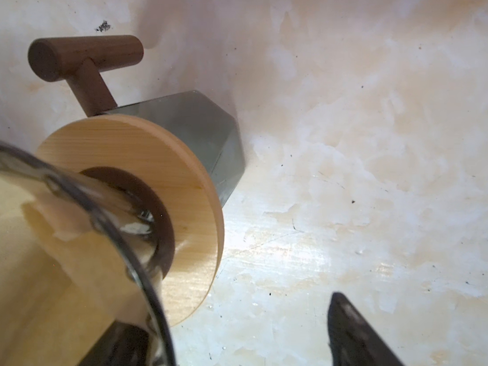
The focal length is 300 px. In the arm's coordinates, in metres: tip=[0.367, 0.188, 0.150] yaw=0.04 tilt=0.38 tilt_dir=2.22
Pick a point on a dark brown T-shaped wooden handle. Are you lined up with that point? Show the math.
Dark brown T-shaped wooden handle: pixel (71, 59)
Going straight down, the gripper lands at: (273, 182)
Offset right in the image ~ -0.095 m
Offset up in the image ~ 0.080 m
Image right, in the arm's axes = (cos(yaw), sin(yaw)) = (cos(0.04), sin(0.04)) = (0.999, 0.040)
Image up, in the arm's axes = (-sin(yaw), cos(yaw)) = (-0.040, 0.999)
Move = offset right * image right + offset up * image up = -0.095 * (0.999, 0.040) + 0.080 * (-0.040, 0.999) = (-0.098, 0.076) m
Goal = tip + move = (0.367, 0.188) + (-0.098, 0.076) = (0.269, 0.264) m
Distance to move = sqrt((-0.098)**2 + 0.076**2) = 0.124 m
Lined up (within 0.02 m)? 0.124 >= 0.02, so no
